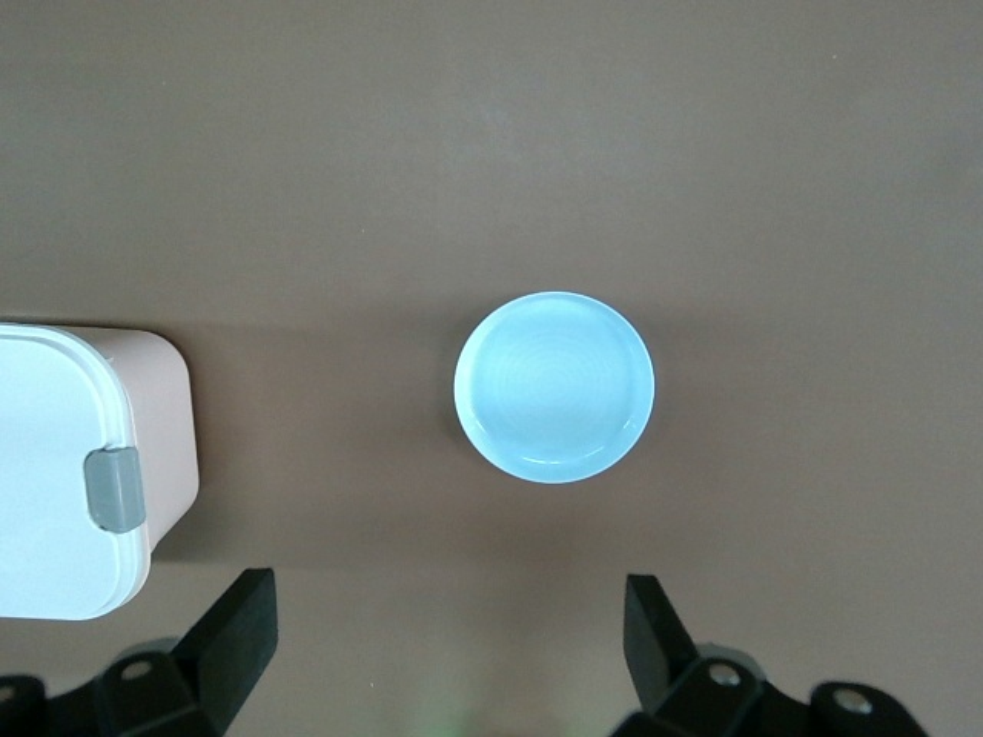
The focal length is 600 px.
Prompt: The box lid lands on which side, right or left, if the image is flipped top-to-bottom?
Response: Left

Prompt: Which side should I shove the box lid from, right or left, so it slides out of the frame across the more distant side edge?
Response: Left

